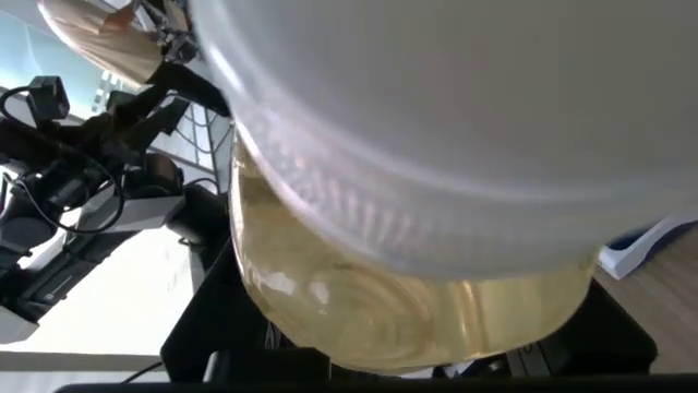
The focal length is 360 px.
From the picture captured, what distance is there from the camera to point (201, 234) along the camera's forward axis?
635 millimetres

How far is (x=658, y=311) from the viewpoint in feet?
1.063

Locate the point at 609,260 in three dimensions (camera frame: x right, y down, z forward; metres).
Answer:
(0.232, 0.058, 0.317)

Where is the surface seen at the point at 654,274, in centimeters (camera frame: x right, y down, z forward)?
(28.8, 7.5, 33.4)

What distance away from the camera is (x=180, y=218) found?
1.966 ft

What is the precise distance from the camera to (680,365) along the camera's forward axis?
0.993ft

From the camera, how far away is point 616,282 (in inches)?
13.81

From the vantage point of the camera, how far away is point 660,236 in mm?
307

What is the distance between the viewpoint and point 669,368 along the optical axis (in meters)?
0.304

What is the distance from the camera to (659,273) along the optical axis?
333 millimetres

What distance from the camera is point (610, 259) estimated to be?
12.46 inches
